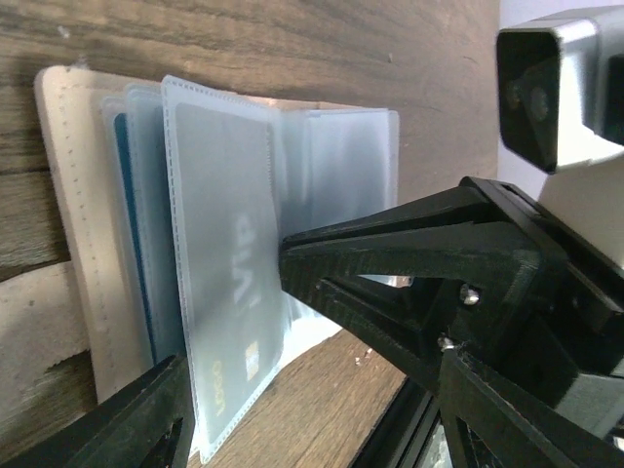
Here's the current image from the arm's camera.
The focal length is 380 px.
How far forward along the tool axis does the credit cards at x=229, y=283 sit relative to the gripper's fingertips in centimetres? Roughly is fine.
2 cm

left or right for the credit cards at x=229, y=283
left

